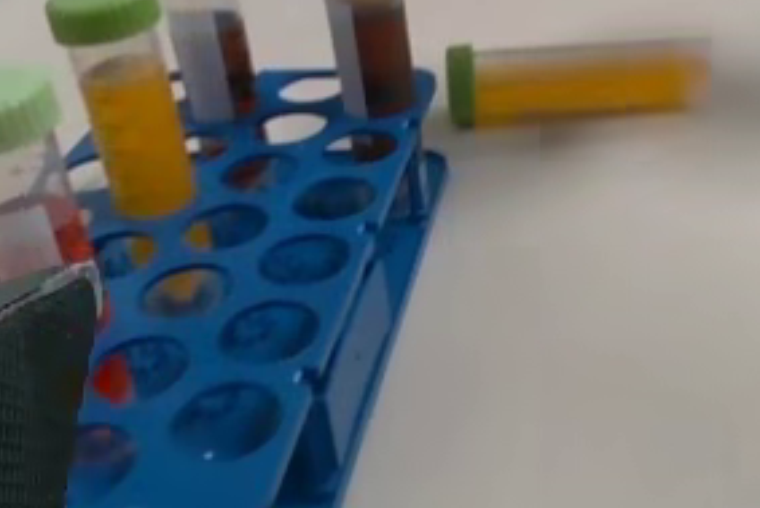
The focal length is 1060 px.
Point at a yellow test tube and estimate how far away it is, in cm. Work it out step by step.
Location: (533, 84)
Edges: (576, 46), (578, 116)
Size in pixels = √((578 − 576)² + (116 − 46)²) = 70 px
Real size ≈ 3.1 cm
Depth = focal length × real size ÷ size in pixels = 1060 × 3.1 ÷ 70 = 46.9 cm
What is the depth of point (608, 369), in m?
0.317
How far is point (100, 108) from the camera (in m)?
0.326
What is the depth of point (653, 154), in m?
0.422
